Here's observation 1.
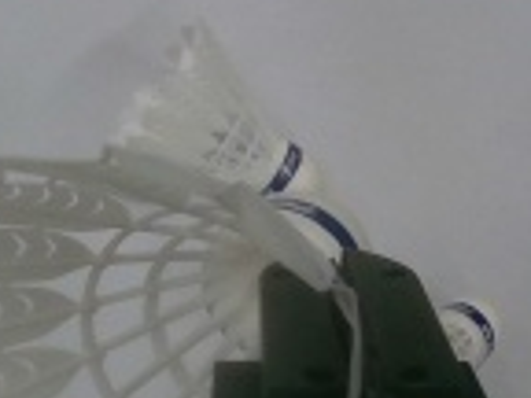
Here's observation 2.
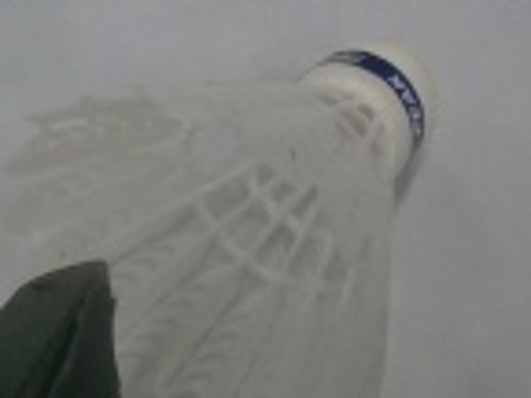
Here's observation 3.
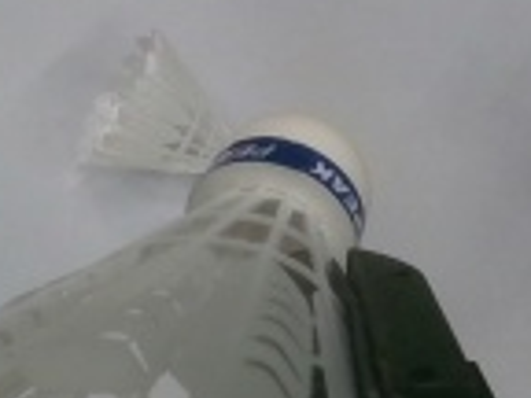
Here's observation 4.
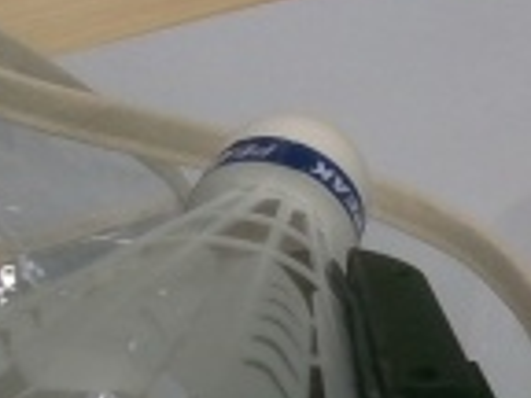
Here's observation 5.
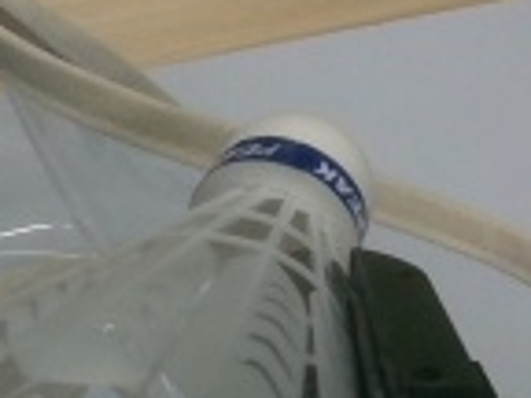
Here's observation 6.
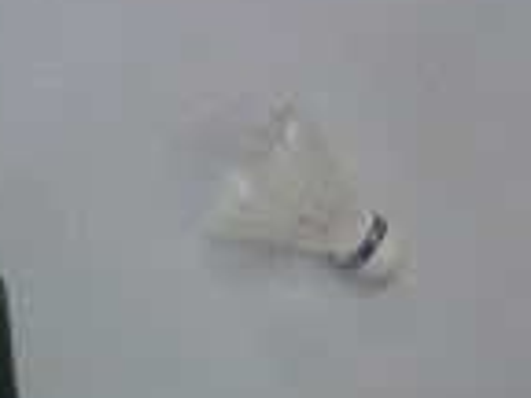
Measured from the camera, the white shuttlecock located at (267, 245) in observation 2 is 154 mm away.
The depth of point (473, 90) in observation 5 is 422 mm.
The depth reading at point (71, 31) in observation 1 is 337 mm.
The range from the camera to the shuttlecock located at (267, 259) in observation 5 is 114 mm.
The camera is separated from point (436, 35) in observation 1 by 388 mm.
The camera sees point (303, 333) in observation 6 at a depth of 326 mm.
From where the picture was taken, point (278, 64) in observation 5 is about 398 mm away.
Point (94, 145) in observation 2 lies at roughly 154 mm from the camera.
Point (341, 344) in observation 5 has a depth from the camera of 97 mm.
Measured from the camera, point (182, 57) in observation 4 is 398 mm away.
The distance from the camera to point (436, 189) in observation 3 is 414 mm.
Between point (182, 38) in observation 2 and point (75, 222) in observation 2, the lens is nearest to point (75, 222) in observation 2.
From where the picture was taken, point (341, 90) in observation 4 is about 413 mm away.
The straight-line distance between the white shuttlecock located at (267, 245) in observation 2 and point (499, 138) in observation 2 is 64 mm.
